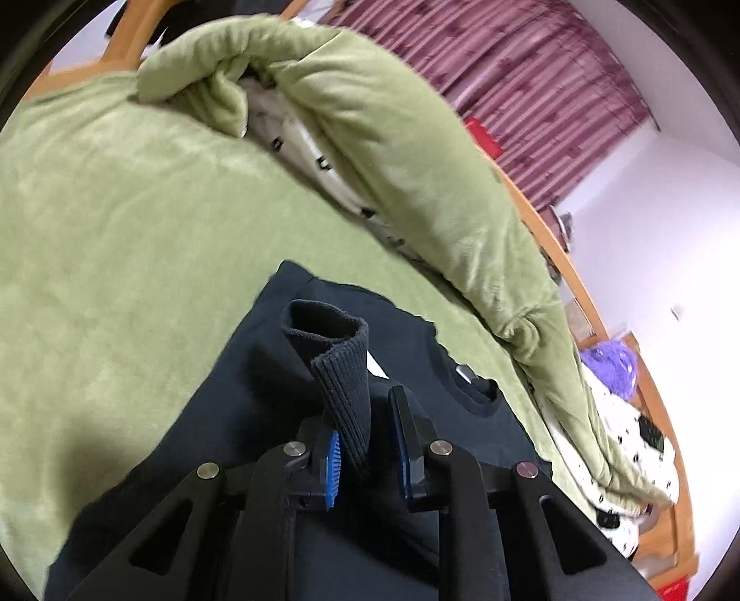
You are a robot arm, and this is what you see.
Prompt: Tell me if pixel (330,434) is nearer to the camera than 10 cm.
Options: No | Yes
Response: Yes

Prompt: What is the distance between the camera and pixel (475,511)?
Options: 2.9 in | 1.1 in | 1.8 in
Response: 1.8 in

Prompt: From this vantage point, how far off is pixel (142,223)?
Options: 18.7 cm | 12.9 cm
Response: 18.7 cm

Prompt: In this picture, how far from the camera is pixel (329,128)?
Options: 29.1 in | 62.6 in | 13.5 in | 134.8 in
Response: 13.5 in

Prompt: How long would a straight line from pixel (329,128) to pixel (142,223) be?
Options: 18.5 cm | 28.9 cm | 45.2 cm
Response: 28.9 cm

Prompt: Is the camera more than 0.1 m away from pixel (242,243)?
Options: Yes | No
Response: Yes

